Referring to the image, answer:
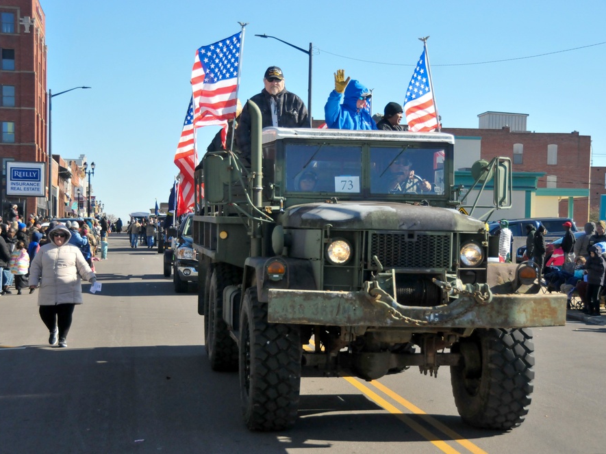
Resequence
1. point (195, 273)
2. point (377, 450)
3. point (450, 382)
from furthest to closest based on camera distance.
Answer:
point (195, 273), point (450, 382), point (377, 450)

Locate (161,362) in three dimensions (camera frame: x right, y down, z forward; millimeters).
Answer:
(-1803, 1721, 9763)

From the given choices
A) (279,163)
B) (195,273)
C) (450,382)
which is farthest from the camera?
(195,273)

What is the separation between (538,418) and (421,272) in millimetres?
2106

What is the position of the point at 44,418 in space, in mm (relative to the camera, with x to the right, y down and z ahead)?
(-2330, 1723, 6907)

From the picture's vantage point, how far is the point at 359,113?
29.4 ft

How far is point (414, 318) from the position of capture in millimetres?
5728

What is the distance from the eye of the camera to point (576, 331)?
1365cm

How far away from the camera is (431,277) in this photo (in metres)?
6.17

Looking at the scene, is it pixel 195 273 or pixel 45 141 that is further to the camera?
pixel 45 141

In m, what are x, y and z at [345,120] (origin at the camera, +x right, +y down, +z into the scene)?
(0.49, -1.23, 8.88)

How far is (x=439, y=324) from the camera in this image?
5759mm

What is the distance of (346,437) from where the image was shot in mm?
6270

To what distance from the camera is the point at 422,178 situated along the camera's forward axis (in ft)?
24.8

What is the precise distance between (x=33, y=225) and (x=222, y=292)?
17221 millimetres

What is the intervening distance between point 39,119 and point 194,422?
226ft

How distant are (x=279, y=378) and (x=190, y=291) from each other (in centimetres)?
1453

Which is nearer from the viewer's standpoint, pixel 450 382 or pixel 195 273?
pixel 450 382

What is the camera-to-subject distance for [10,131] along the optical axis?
2629 inches

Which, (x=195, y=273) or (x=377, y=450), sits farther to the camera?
(x=195, y=273)

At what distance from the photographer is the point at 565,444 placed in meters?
6.24

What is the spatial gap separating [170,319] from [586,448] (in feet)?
30.7

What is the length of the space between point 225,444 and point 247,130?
4227 mm
